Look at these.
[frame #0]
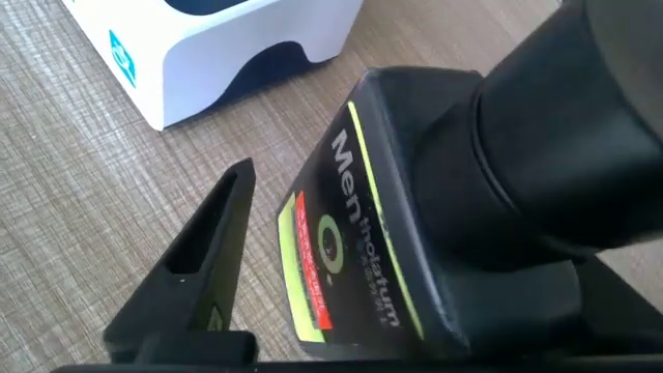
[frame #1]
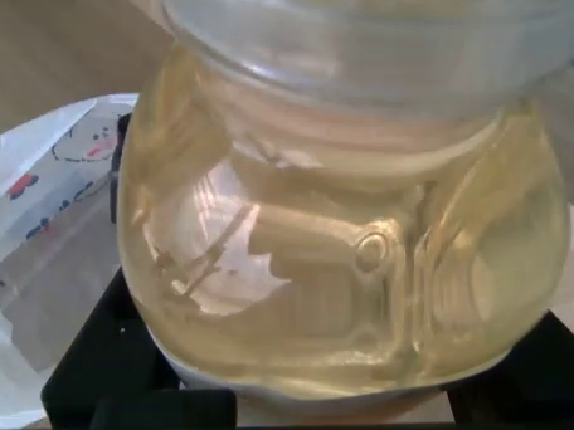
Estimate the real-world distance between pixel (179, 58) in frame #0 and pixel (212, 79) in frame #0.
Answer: 22 millimeters.
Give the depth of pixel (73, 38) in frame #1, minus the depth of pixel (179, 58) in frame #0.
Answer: 392 millimeters.
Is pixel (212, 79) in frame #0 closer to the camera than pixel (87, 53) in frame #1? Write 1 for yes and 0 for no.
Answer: 1
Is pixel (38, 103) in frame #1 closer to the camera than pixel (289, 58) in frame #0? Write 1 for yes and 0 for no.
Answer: 0
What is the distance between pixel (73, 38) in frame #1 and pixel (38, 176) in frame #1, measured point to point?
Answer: 262 millimeters.
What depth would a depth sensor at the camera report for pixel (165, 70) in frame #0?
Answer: 112 millimeters.
